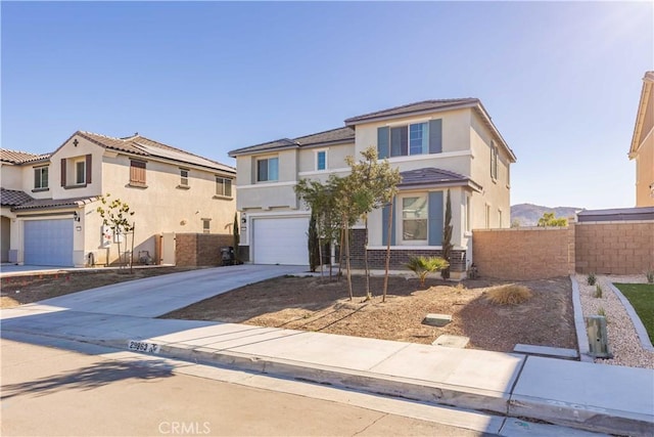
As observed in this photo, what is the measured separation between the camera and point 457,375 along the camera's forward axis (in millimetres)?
6281

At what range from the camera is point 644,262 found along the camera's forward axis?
1455 cm

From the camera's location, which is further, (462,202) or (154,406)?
(462,202)

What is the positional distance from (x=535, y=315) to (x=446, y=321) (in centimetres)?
181

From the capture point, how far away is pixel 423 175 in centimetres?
1603

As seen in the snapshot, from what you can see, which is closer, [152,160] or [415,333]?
[415,333]

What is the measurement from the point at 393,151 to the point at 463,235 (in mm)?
4600

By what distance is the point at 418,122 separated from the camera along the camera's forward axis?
17.5 meters

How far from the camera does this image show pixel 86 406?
5410 mm

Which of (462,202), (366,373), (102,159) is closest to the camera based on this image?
(366,373)

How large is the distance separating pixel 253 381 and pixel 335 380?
120 cm

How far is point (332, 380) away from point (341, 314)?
3862 millimetres

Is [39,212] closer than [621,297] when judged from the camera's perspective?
No

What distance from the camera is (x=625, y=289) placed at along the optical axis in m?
11.5

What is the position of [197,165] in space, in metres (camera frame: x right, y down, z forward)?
(-7.95, -3.27, 27.70)

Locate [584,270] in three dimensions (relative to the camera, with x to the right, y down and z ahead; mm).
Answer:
(8700, 1764, 15250)

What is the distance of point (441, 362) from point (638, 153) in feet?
89.1

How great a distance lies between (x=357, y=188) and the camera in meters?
10.9

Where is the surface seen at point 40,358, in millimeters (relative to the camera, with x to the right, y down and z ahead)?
(-5008, 2446, 7871)

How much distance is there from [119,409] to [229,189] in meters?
26.0

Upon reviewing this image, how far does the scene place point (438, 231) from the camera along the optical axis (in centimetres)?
1536

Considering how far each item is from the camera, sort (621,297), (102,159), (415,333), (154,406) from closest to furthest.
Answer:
(154,406) → (415,333) → (621,297) → (102,159)

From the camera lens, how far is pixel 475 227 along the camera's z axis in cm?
1738
